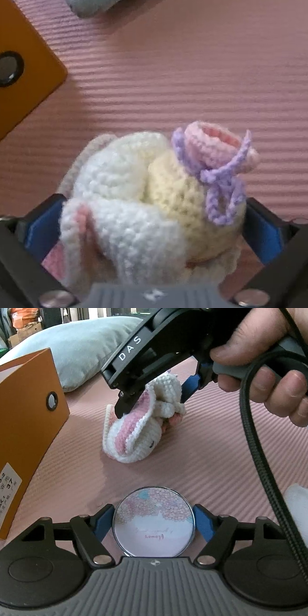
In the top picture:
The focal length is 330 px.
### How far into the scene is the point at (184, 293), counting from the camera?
Approx. 6.1 cm

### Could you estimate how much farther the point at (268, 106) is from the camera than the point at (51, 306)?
Approx. 12.5 cm

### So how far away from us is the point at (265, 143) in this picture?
Approx. 17.4 cm

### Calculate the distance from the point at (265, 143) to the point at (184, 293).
Approx. 13.0 cm

